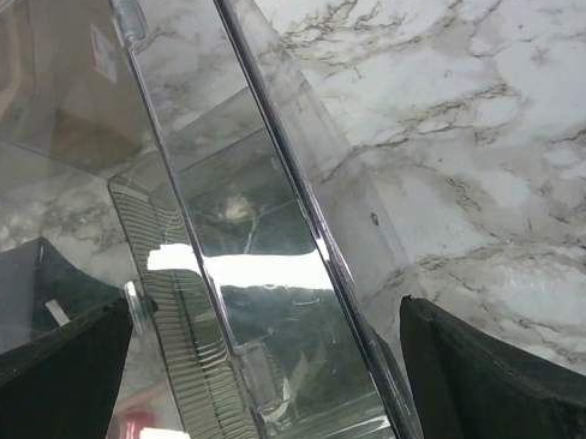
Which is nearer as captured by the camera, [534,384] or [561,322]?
[534,384]

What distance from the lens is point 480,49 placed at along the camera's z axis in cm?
44.9

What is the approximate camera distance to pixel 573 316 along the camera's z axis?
0.386m

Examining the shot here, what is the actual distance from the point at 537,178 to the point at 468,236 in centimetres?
7.6

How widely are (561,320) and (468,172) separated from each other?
0.149 meters

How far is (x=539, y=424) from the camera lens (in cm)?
6.9

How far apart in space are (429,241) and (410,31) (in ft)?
0.688

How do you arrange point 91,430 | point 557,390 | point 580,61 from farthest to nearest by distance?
point 580,61, point 91,430, point 557,390

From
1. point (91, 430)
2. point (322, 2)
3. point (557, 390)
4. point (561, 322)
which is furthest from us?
point (322, 2)

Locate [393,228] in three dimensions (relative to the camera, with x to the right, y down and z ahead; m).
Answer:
(0.094, 0.009, 0.447)

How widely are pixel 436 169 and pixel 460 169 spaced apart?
21 mm

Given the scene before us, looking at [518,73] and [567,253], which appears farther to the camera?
[518,73]

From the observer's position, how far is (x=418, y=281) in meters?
0.431

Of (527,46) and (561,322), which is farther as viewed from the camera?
(527,46)

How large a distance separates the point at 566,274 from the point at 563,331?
0.048 metres

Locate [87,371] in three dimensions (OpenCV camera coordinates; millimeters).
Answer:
(-51, 38, 113)

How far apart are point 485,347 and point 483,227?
1.145ft

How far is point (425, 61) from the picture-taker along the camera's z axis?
0.465 m

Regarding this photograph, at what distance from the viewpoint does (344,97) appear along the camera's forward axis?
19.14 inches

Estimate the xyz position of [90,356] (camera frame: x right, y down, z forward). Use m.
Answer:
(-0.051, 0.035, 0.116)

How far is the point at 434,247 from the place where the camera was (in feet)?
1.417

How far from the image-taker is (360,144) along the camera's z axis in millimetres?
472

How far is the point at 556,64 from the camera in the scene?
16.75 inches
